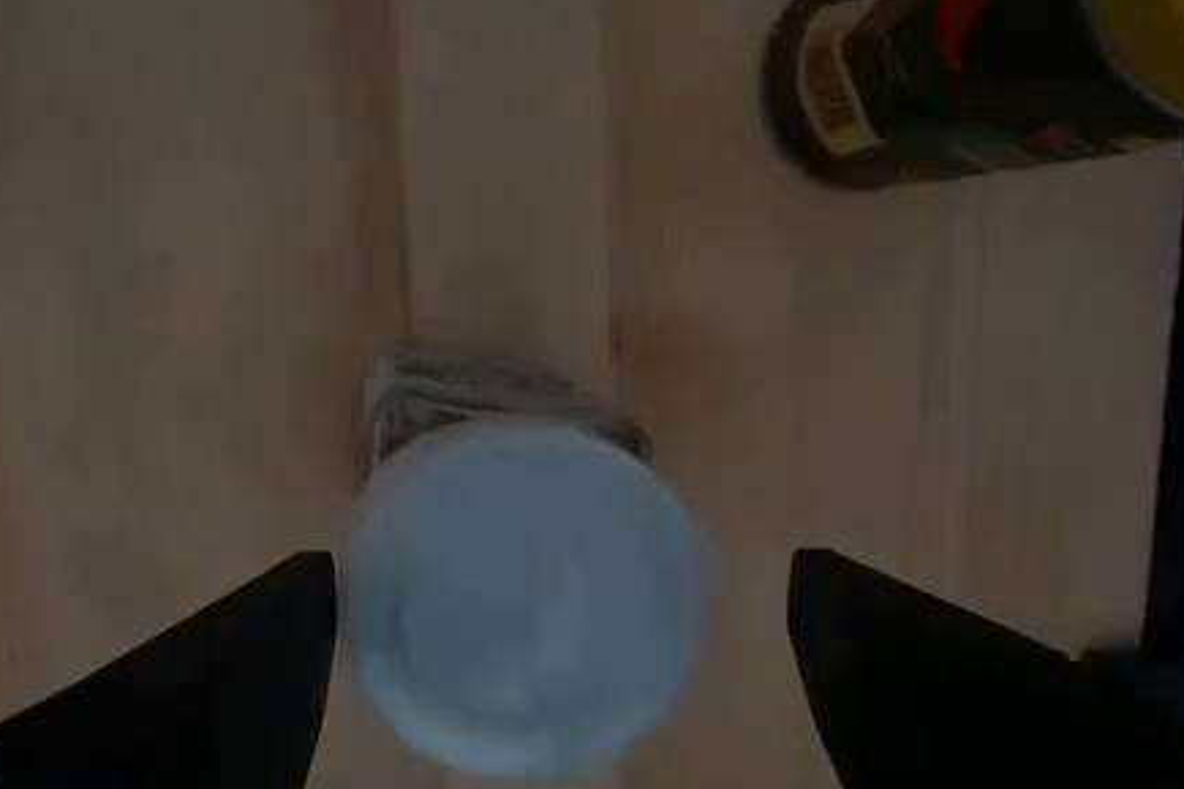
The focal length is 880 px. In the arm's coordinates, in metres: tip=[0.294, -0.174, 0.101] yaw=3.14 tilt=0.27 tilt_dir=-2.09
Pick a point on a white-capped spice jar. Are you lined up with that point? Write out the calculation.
White-capped spice jar: at (523, 599)
Going straight down, the gripper lands at: (569, 593)
Gap right in the picture ~ -0.006 m
Gap up in the picture ~ -0.001 m
Picture right, in the arm's axes = (cos(yaw), sin(yaw)) = (cos(3.14), sin(3.14)) = (-1.000, 0.002)
Picture up, in the arm's axes = (-sin(yaw), cos(yaw)) = (-0.002, -1.000)
Move = gap right * picture right + gap up * picture up = -0.006 * (-1.000, 0.002) + (-0.001) * (-0.002, -1.000) = (0.006, 0.001) m
Target = tip + move = (0.294, -0.174) + (0.006, 0.001) = (0.300, -0.173) m
Length of the move = sqrt(0.006**2 + 0.001**2) = 0.006 m
Lined up (within 0.02 m)? 0.006 < 0.02, so yes
